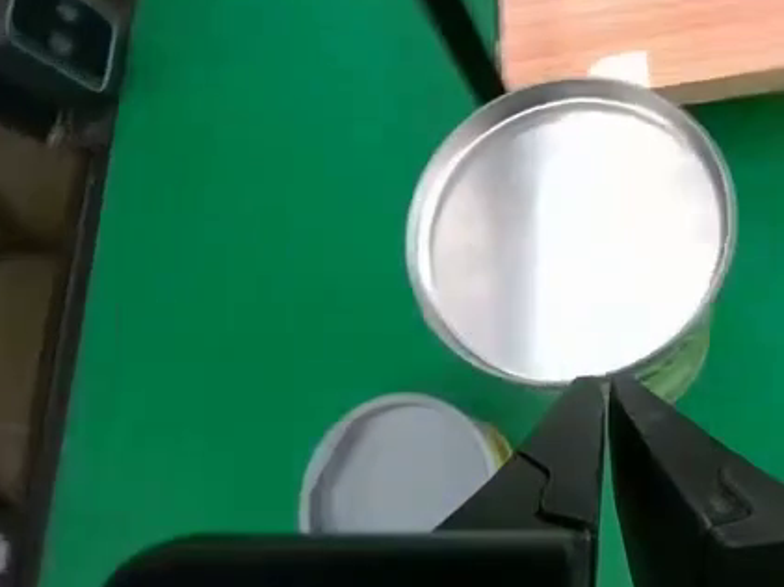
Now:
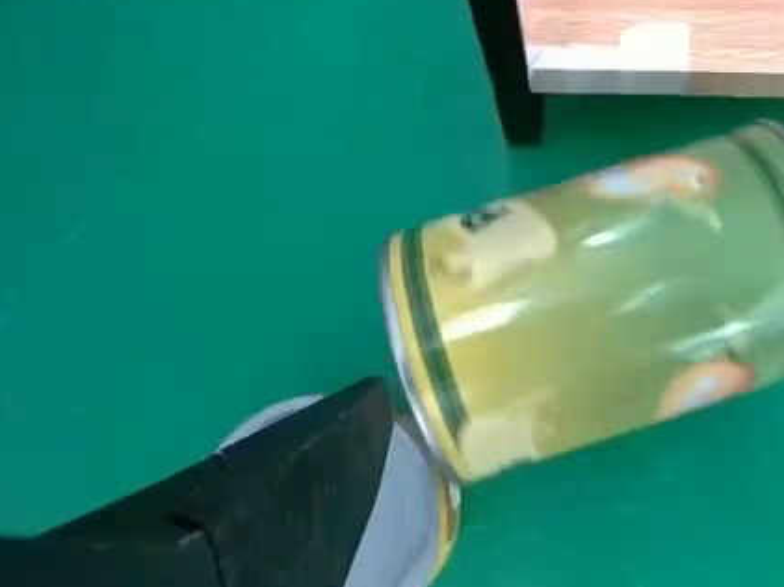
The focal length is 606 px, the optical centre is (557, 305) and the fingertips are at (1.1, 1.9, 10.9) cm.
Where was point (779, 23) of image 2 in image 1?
[724, 35]
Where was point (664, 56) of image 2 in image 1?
[630, 80]
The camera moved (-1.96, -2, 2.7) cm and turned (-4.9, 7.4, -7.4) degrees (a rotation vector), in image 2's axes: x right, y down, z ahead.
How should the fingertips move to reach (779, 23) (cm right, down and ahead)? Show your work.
Same point in image 1: (724, 35)
Lens distortion: small
Corrected for the turn = (724, 35) rotated by (4.9, -7.4, 7.4) degrees = (684, -1)
Disparity in x = 684 − 779 = -95 px
Pixels from centre = 684 − 557 = 127 px
Depth = (focal length × move right − pixels from centre × move ahead) / disparity = (606 × (-1.96) − 127 × 2.7) / (-95) = (-1187.76 − 342.9) / (-95) = -1530.66 / (-95) = 16.1 cm
Right of the camera = (x − centre x) × depth / focal length = (779 − 557) × 16.1 / 606 = 5.9 cm
Down from the camera = (y − centre y) × depth / focal length = (23 − 305) × 16.1 / 606 = -7.5 cm
From the fingertips = (right, down, depth) − fingertips = (5.9, -7.5, 16.1) − (1.1, 1.9, 10.9) = (4.8, -9.4, 5.2) cm
Would closing now pinch that exact spot? no
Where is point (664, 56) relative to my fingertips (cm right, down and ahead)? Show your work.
Same point in image 1: (630, 80)
Lens distortion: small
Corrected for the turn = (630, 80) rotated by (4.9, -7.4, 7.4) degrees = (585, 28)
Disparity in x = 585 − 664 = -79 px
Pixels from centre = 585 − 557 = 28 px
Depth = (focal length × move right − pixels from centre × move ahead) / disparity = (606 × (-1.96) − 28 × 2.7) / (-79) = (-1187.76 − 75.6) / (-79) = -1263.36 / (-79) = 16.0 cm
Right of the camera = (x − centre x) × depth / focal length = (664 − 557) × 16.0 / 606 = 2.8 cm
Down from the camera = (y − centre y) × depth / focal length = (56 − 305) × 16.0 / 606 = -6.6 cm
From the fingertips = (right, down, depth) − fingertips = (2.8, -6.6, 16.0) − (1.1, 1.9, 10.9) = (1.7, -8.5, 5.1) cm
Would closing now pinch that exact spot? no
